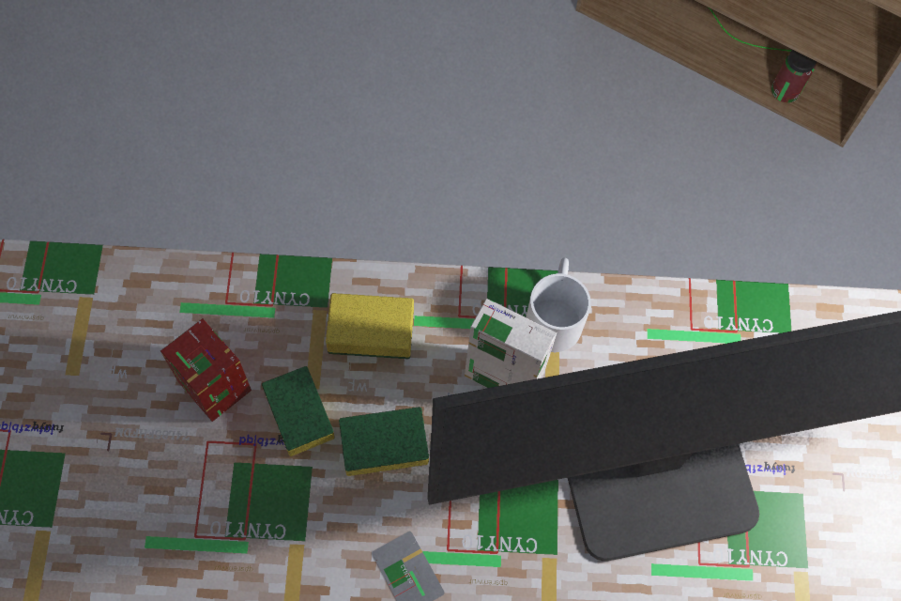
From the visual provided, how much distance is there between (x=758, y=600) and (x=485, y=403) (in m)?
0.597

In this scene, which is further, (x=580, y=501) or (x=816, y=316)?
(x=816, y=316)

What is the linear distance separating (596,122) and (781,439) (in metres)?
1.244

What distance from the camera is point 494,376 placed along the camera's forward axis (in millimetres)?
1429

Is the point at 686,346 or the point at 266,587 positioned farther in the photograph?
the point at 686,346

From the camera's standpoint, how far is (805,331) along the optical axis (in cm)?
99.6

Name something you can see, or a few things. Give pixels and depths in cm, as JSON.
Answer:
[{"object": "monitor", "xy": [664, 430], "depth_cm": 119.5}]

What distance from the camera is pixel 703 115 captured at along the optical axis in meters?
2.587

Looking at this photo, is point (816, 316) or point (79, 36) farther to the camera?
point (79, 36)

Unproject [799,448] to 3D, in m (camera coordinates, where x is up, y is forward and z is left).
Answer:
(-0.185, 1.463, -0.437)

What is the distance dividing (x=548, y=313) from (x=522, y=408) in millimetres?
513

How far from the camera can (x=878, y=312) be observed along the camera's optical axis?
1.538 meters

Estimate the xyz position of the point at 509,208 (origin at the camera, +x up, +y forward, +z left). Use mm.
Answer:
(195, 2482, -125)

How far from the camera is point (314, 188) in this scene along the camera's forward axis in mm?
2486

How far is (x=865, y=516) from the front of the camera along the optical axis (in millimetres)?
1432

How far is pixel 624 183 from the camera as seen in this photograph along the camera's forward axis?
2.514 m

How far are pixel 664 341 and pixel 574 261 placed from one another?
36.83 inches

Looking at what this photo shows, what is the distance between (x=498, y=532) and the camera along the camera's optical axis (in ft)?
4.628
